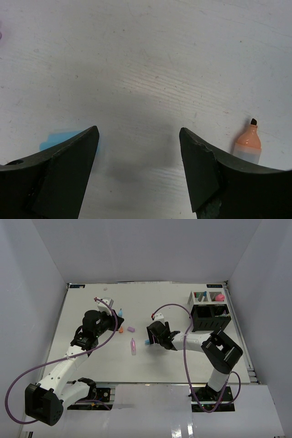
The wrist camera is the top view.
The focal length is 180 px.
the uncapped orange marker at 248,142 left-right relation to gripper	right
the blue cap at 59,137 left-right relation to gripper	left
